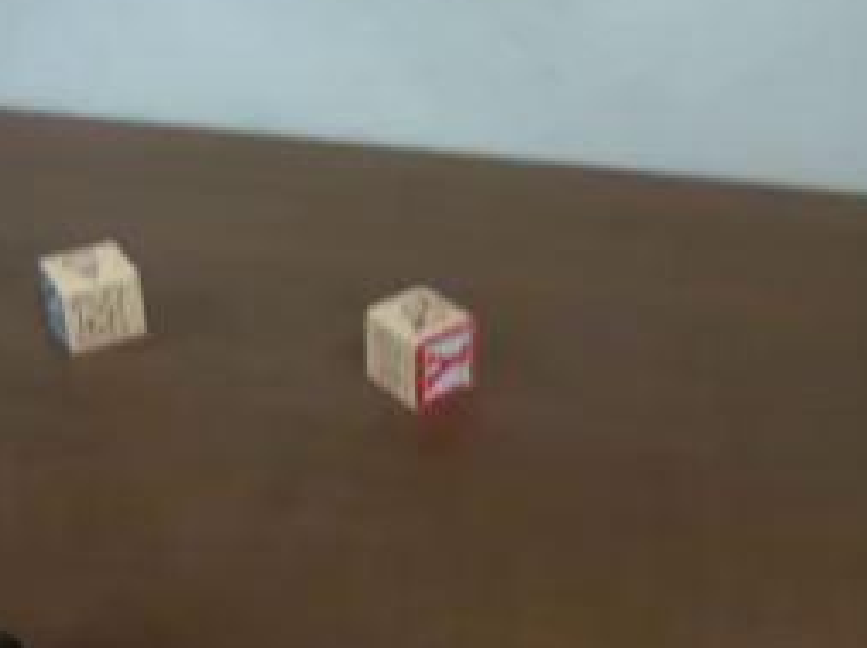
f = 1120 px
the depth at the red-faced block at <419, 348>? approx. 0.408 m
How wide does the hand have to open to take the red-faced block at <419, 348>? approx. 0.042 m
